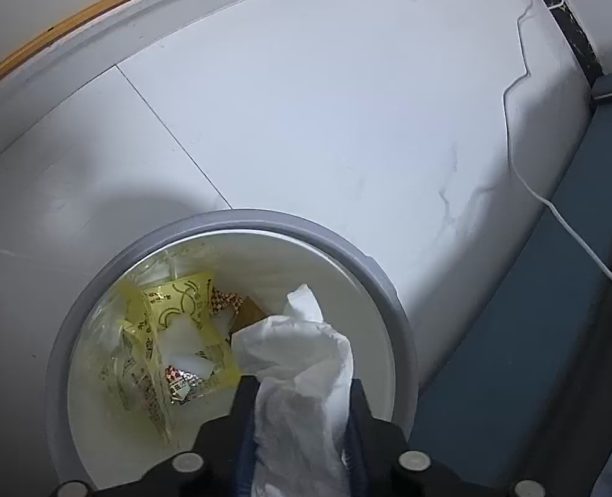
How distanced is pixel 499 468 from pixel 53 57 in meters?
0.54

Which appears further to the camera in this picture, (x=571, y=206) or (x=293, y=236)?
(x=571, y=206)

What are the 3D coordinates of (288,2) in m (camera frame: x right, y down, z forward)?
(-0.021, -0.350, 0.460)

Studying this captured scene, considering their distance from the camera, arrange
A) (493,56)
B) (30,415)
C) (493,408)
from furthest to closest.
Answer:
1. (493,56)
2. (493,408)
3. (30,415)

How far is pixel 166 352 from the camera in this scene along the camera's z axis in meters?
0.33

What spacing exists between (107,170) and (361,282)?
11.42 inches

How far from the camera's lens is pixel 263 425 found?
0.10 m

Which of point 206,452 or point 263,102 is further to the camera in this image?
point 263,102

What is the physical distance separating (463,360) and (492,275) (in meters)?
0.20

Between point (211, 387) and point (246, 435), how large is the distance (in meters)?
0.29

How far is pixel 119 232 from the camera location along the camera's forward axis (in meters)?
0.36

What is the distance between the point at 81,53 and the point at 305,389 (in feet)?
1.14

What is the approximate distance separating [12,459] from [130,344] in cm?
23.6

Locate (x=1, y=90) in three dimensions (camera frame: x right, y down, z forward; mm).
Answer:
(-236, -136, 213)

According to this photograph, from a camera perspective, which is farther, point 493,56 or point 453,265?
point 493,56

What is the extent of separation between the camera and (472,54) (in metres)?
0.64

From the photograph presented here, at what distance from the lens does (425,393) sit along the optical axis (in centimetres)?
47.0

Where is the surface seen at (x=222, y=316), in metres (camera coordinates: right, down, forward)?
(-0.083, 0.067, 0.372)

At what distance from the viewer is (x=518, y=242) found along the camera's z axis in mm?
647

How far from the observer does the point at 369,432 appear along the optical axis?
0.09 m

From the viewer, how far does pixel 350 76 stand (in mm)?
498

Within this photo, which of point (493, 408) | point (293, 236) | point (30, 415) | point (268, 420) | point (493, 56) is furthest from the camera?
point (493, 56)

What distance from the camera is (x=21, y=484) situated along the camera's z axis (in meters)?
0.28
